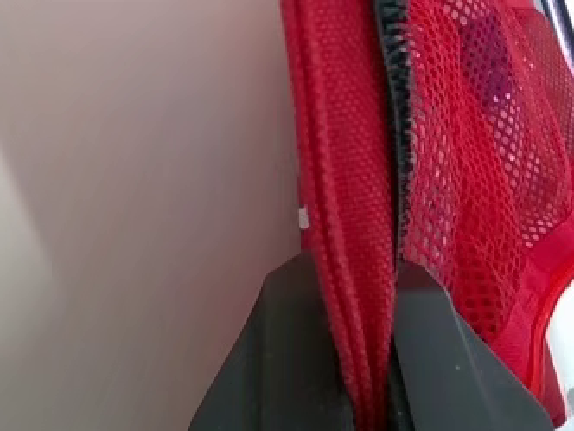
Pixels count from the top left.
Query: Tell me the distance between the black strip seen at <386, 32> and the point at <102, 90>. Roughly is fine. Write numbers in words.
Result: Two inches.
Query: the point at <479, 153> further than 10 inches from cam
True or false?
Result: False.
Query: The point at <476, 111> and the point at <391, 180>: distance? Roughly is fine. Write numbers in words.
Result: Three inches.
Query: Measure the point at <49, 303> to the point at <479, 153>, straight line. Roughly is fine. Write numbers in words.
Result: Three inches.
Query: Answer this for the image: the point at <49, 303> closer to the camera than the black strip seen at <386, 32>? True or false?
Result: False.
Query: Between the point at <382, 71> and the point at <102, 90>, which is further from where the shot was taken?
Result: The point at <102, 90>.
